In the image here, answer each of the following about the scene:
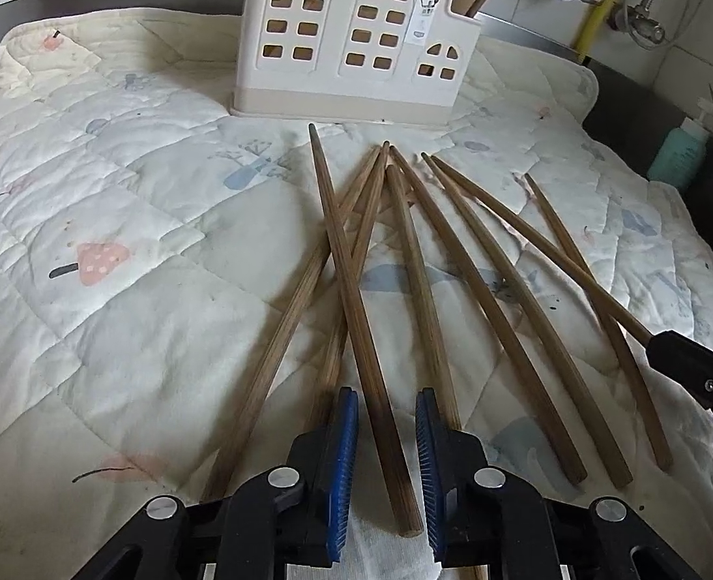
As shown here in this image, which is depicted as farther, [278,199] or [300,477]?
[278,199]

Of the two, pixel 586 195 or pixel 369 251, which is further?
pixel 586 195

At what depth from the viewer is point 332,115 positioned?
0.964ft

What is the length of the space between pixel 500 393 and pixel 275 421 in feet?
0.27

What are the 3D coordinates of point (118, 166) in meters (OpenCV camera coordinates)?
(-0.143, -0.073, 0.202)

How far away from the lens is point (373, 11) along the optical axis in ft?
0.78

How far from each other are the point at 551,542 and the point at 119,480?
4.39 inches

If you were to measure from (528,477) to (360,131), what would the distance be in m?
0.26

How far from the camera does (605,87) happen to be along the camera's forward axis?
47.1 centimetres

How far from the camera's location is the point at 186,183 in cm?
20.0

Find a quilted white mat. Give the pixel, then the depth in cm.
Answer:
(58,282), 13.6 cm

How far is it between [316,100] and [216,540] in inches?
11.48

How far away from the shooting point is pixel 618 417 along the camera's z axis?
5.55 inches

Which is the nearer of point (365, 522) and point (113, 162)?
point (365, 522)

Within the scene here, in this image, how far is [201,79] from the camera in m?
0.33

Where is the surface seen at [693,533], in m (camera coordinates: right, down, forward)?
(0.137, 0.101, 0.098)

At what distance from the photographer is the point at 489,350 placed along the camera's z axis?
156mm

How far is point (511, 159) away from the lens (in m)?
0.32
